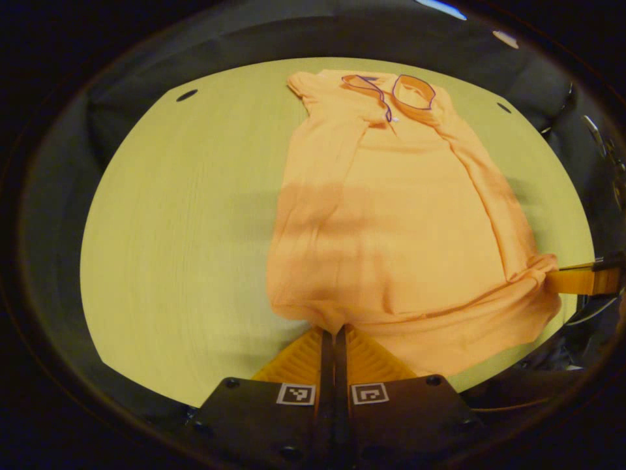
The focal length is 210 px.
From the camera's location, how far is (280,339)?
0.465 ft

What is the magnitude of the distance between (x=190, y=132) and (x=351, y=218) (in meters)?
0.306

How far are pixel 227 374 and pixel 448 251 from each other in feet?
0.762

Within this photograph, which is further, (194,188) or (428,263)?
(194,188)

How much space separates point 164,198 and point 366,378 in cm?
27.3

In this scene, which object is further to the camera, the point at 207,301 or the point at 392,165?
the point at 392,165

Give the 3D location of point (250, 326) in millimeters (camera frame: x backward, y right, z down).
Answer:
(-147, -52, 82)

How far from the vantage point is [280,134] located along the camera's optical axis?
0.226 m

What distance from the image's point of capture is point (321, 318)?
14.2 cm

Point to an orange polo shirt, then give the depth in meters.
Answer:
(398, 216), 0.169 meters

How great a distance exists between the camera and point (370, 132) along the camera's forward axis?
20.8 cm

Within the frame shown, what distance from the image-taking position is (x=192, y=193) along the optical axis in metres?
0.199

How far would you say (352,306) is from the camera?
147 mm

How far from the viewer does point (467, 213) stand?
16.6 centimetres

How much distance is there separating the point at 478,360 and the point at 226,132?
0.433 metres

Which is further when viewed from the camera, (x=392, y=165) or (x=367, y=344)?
(x=392, y=165)

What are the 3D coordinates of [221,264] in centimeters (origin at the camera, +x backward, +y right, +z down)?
(-16.8, -8.0, 2.8)

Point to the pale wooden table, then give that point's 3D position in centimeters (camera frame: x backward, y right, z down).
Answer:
[177, 228], at (-18.4, -14.1, -0.8)

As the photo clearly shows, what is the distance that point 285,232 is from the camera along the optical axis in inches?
6.64
